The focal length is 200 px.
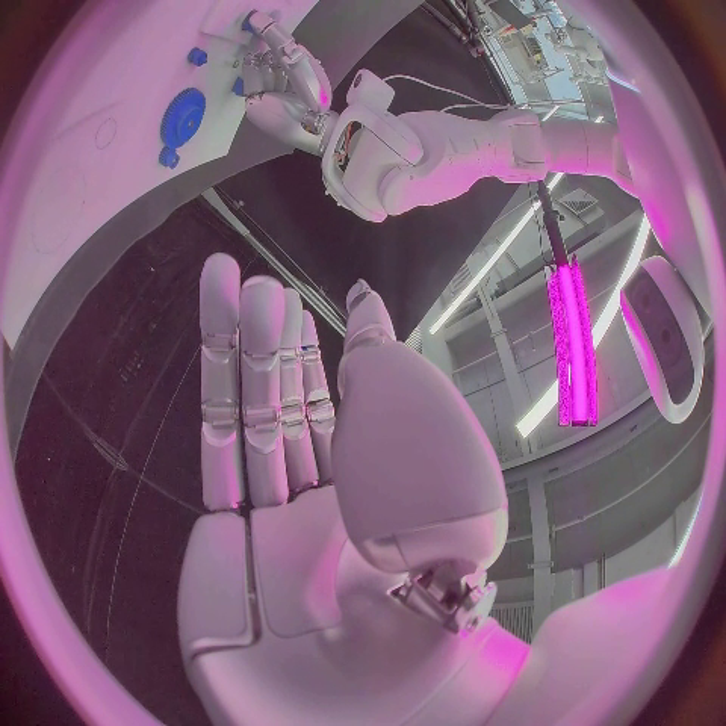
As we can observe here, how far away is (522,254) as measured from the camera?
232.5 cm

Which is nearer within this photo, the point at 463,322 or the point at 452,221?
the point at 452,221

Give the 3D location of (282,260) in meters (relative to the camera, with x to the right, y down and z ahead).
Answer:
(-0.358, -0.394, 0.909)

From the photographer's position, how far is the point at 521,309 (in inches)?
87.13

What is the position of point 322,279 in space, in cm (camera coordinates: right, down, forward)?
(-17.3, -35.1, 103.6)

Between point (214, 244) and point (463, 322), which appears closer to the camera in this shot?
point (214, 244)

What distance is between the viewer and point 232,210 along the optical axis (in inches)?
30.41

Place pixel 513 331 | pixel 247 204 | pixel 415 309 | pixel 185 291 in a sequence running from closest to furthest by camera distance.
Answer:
pixel 185 291
pixel 247 204
pixel 415 309
pixel 513 331

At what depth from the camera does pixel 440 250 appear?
1.017m

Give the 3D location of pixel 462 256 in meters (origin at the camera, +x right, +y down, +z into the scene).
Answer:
(0.626, -0.498, 1.044)

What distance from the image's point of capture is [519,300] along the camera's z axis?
2.262m

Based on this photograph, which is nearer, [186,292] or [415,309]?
[186,292]

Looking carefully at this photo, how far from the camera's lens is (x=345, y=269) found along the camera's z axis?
1026 millimetres

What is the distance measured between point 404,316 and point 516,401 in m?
1.338

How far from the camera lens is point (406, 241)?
97.6 centimetres

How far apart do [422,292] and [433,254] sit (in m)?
0.191

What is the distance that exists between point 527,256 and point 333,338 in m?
3.171

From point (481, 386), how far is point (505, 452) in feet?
2.608

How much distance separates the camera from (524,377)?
6.447ft

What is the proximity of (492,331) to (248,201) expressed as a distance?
249.1 cm

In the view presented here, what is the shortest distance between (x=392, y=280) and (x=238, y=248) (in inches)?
31.01

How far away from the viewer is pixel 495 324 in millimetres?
2074

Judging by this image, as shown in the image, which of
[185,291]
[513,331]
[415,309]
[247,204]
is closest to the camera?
[185,291]
